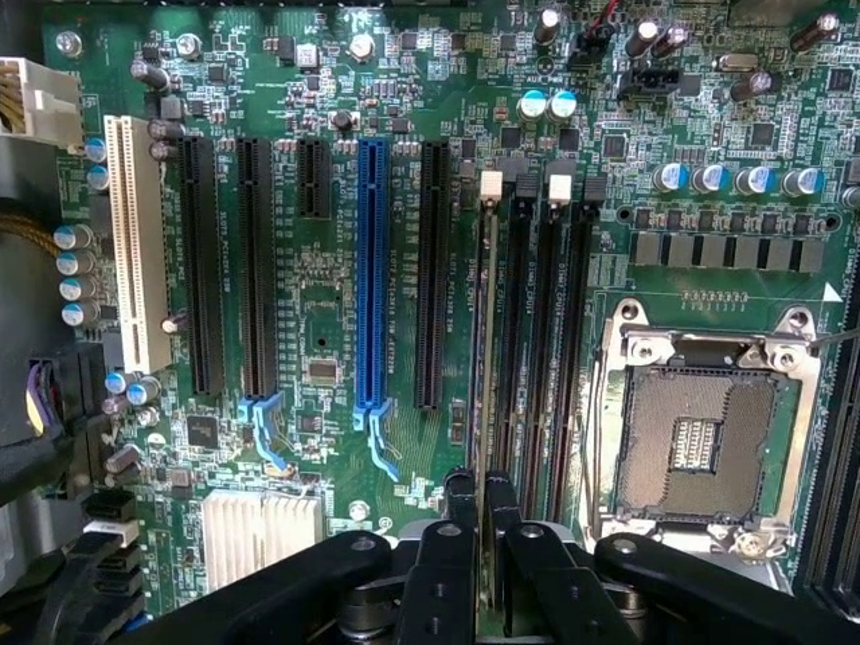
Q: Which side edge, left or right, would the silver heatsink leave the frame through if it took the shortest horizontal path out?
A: left
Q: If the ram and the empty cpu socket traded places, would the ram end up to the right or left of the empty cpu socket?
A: right
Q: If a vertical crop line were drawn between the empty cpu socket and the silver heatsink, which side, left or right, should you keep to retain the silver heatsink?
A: left
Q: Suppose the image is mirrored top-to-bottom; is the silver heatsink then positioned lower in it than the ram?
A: no
